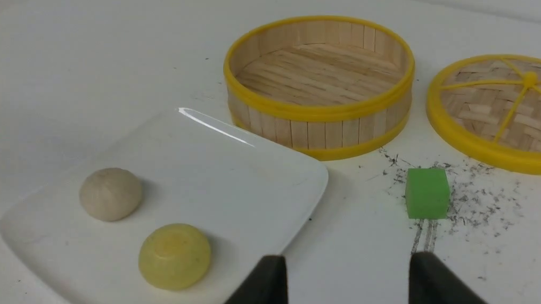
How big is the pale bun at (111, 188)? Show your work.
Physical size ≈ 4.6 cm
Endpoints: (111, 167), (111, 221)
Apparent size = 221 - 167 = 54 px
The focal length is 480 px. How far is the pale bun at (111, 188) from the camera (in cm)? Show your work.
Depth = focal length · physical size / apparent size = 480 · 4.6 / 54 = 40.9 cm
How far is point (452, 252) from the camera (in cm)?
38.4
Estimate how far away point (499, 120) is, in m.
0.474
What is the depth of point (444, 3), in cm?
73.5
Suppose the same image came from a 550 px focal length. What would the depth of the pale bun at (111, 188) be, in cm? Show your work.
Depth = focal length · physical size / apparent size = 550 · 4.6 / 54 = 46.9 cm
